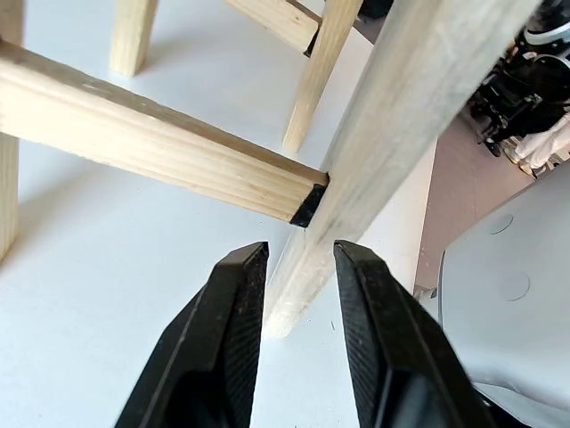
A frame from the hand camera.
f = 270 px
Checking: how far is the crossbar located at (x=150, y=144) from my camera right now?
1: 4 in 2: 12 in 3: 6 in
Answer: 1
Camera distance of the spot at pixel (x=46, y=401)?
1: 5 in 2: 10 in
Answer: 1
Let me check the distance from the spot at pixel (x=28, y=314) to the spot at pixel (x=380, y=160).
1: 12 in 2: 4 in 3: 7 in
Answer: 3
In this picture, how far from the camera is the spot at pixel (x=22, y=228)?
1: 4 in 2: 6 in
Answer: 2
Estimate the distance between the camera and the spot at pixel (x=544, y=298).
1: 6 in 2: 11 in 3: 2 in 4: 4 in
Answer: 1
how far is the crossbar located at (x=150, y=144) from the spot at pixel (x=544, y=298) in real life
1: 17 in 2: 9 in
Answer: 2
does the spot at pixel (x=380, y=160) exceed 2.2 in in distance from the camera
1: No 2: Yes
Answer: 2
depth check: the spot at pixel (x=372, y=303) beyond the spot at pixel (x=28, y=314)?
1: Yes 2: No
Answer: 2
